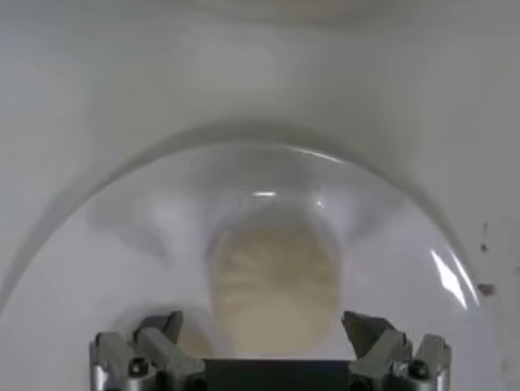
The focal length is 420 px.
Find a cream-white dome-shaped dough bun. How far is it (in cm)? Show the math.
Pixel: (276, 284)
Endpoints: (211, 285), (338, 285)
Size in the image = 338 - 211 = 127 px
Real size: about 8.3 cm
Depth = focal length * real size / size in the image = 420 * 8.3 / 127 = 27.4 cm
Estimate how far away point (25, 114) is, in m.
0.266
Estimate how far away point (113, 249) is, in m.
0.254
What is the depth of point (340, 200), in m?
0.278
